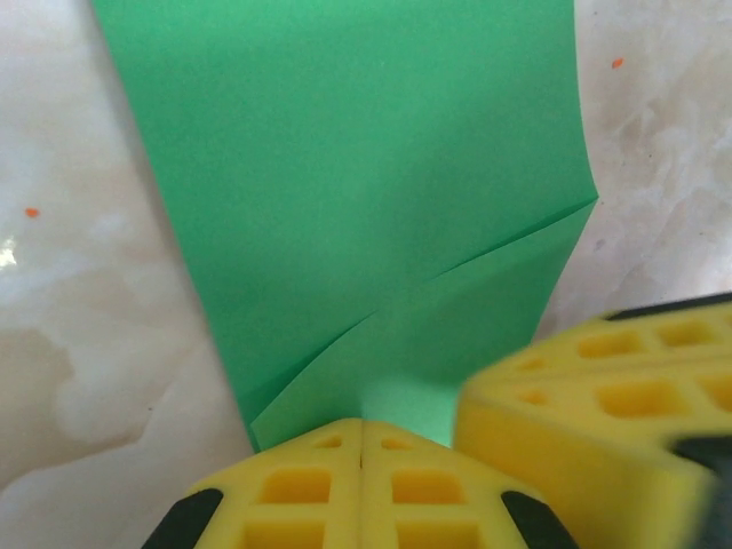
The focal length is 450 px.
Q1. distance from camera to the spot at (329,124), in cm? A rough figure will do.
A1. ~8 cm.

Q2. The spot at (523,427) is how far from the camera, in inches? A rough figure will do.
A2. ~3 in.

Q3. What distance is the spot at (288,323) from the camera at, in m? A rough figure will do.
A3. ~0.08 m.

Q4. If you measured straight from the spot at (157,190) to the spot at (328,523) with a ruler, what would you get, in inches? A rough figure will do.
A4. ~2 in.

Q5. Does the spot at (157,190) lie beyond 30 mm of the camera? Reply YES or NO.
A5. YES.

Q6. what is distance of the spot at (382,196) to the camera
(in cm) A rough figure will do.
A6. ~9 cm.

